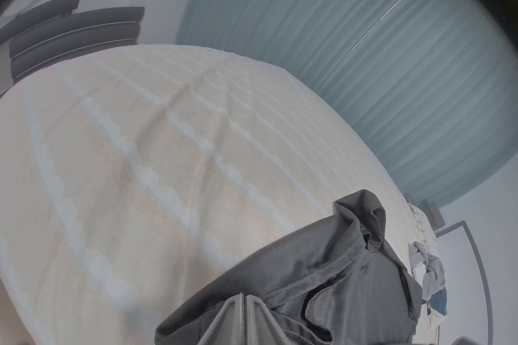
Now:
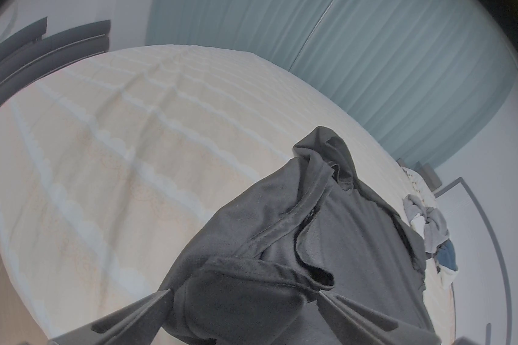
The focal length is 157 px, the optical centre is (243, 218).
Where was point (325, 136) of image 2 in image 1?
[371, 204]
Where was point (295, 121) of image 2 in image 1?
[334, 167]
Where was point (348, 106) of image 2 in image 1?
[368, 136]
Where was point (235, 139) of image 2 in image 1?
[291, 199]
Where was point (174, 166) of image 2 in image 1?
[241, 240]
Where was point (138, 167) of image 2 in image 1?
[202, 239]
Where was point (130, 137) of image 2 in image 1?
[185, 189]
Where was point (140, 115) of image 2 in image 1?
[193, 153]
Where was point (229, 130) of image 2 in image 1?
[284, 185]
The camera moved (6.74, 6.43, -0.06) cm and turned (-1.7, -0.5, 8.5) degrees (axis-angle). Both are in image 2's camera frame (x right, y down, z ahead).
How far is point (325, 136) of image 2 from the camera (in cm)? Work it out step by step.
Match in image 1: (371, 204)
Lens distortion: too large to triangulate
Estimated depth ≈ 19.1 cm
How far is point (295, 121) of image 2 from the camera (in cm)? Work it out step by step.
Match in image 1: (334, 167)
Lens distortion: too large to triangulate
Estimated depth ≈ 30.3 cm
